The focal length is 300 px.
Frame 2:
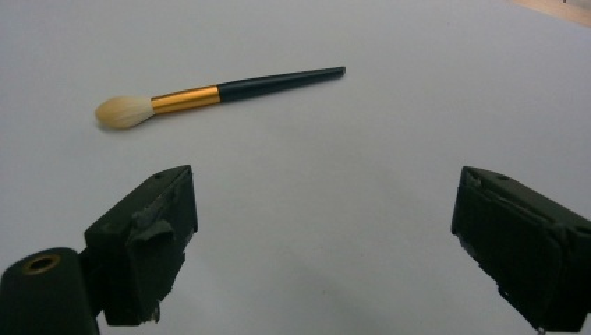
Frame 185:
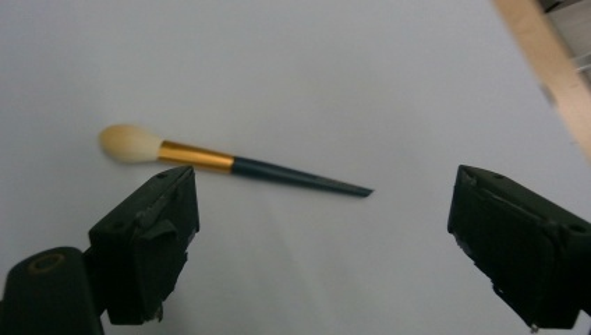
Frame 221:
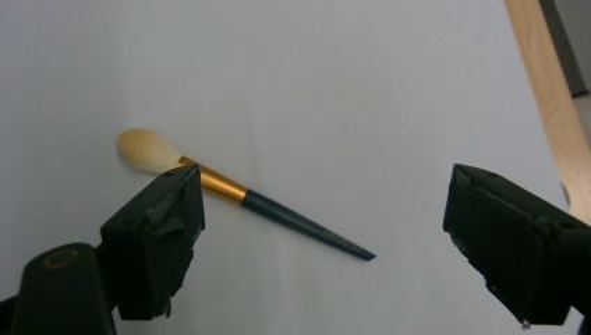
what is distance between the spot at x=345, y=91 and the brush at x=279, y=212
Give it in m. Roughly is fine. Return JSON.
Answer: {"value_m": 0.12}
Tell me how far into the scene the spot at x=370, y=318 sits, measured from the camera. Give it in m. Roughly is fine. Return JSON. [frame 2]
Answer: {"value_m": 0.14}
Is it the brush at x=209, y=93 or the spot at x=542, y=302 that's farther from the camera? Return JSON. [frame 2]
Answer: {"value": "brush at x=209, y=93"}
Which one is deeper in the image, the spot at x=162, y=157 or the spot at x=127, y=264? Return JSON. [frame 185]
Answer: {"value": "spot at x=162, y=157"}
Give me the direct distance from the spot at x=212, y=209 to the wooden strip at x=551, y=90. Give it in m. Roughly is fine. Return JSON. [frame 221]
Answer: {"value_m": 0.41}
